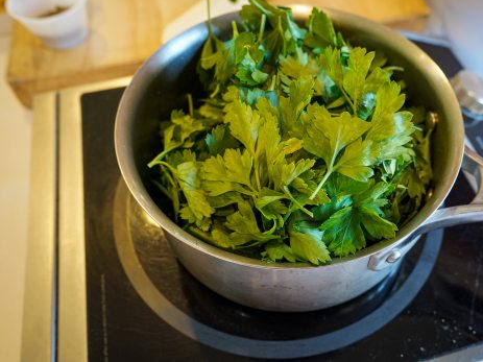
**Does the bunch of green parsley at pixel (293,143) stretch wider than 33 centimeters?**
No.

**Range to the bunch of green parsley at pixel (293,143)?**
38.2 centimeters.

